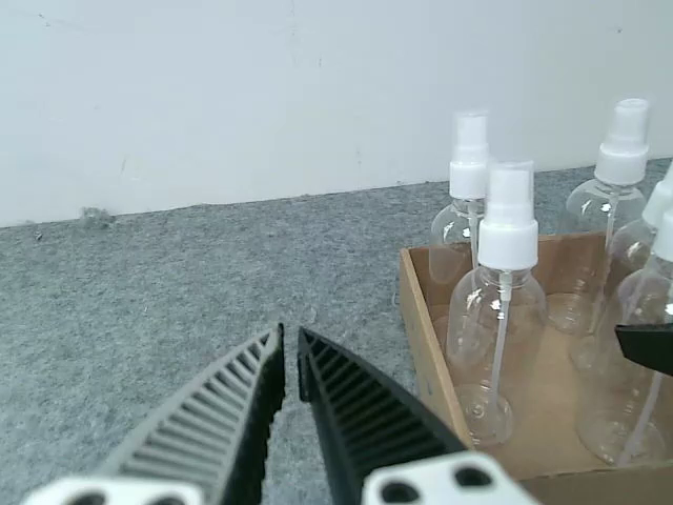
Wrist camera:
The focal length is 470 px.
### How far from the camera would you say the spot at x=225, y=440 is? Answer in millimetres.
86 millimetres.

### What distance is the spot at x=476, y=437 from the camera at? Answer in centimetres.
26.6 centimetres or so.

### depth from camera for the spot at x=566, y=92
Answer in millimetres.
The depth is 499 millimetres.

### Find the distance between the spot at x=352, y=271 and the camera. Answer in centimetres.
That's 41.2 centimetres.

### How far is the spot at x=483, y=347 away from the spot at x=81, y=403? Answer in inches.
About 10.0 inches apart.

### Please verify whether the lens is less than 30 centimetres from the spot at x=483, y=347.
Yes

